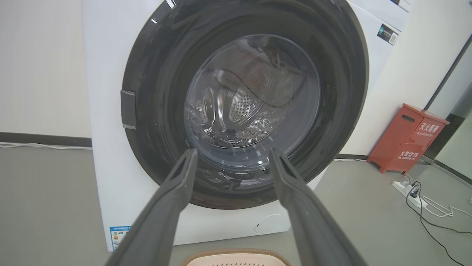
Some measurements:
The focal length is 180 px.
The red box lies at roughly 105.8 centimetres from the camera.
The real-world length of the red box comes to approximately 43.8 centimetres.
